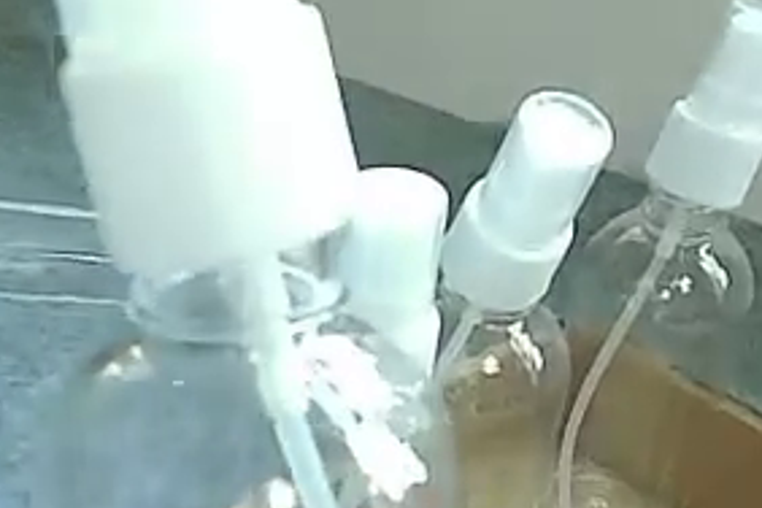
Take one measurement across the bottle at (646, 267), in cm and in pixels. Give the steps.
Physical span ≈ 4.1 cm
Edge pixels: (585, 247), (749, 302)
Span in the image = √((749 - 585)² + (302 - 247)²) = 173 px
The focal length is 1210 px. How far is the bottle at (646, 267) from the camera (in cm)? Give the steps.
Distance = focal length · physical span / span in the image = 1210 · 4.1 / 173 = 28.7 cm
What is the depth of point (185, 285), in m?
0.099
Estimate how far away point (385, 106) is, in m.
0.541
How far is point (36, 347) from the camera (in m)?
0.393
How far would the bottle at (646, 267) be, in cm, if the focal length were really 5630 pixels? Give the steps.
Distance = focal length · physical span / span in the image = 5630 · 4.1 / 173 = 133.4 cm
